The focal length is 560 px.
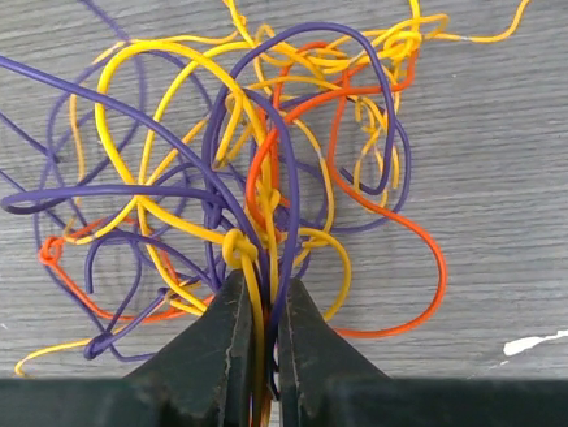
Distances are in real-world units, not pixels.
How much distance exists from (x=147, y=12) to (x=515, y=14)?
5.41 inches

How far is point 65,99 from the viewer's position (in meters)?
0.233

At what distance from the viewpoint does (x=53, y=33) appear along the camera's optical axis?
9.22 inches

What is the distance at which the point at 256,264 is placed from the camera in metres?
0.128

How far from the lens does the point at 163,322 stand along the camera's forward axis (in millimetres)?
222

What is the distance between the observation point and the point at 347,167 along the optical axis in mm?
205

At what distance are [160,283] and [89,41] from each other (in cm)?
10.3

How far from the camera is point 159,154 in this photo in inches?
8.67

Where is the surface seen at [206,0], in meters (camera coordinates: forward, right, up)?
(0.219, -0.030, 0.082)

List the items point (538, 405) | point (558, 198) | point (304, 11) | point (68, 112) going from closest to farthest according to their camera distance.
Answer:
point (538, 405) < point (558, 198) < point (304, 11) < point (68, 112)

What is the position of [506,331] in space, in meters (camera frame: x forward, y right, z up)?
(0.192, 0.076, -0.040)

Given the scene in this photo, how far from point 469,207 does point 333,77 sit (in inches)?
2.62

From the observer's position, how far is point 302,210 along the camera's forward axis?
21.0cm

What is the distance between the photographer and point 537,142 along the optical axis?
7.51 inches

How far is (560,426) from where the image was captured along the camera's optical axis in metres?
0.033

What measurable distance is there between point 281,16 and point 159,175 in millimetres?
75

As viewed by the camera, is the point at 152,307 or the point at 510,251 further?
the point at 152,307

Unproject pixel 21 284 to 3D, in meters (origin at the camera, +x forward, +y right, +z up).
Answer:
(0.237, -0.112, -0.030)

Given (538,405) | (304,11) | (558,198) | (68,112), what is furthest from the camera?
(68,112)

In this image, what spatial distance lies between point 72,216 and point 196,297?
0.065 m

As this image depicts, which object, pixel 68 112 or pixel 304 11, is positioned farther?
pixel 68 112

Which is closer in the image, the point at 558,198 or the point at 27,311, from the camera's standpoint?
the point at 558,198

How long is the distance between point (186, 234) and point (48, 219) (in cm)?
6.3
